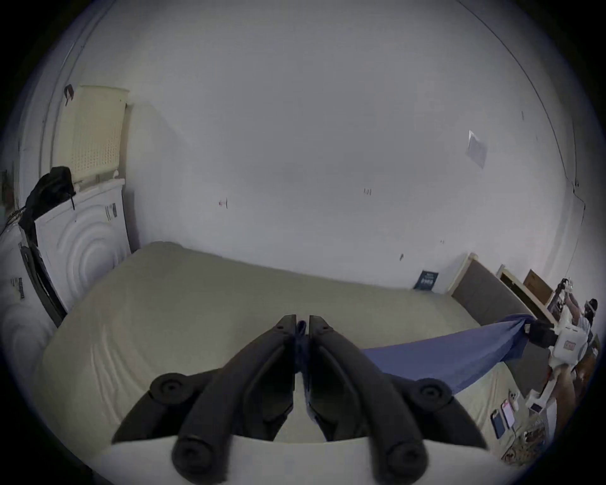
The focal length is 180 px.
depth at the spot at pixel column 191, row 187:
71.2 centimetres.
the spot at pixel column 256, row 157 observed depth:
67.6 centimetres.
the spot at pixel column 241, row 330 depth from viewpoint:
50.7 centimetres.
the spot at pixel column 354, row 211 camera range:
79.3 centimetres.
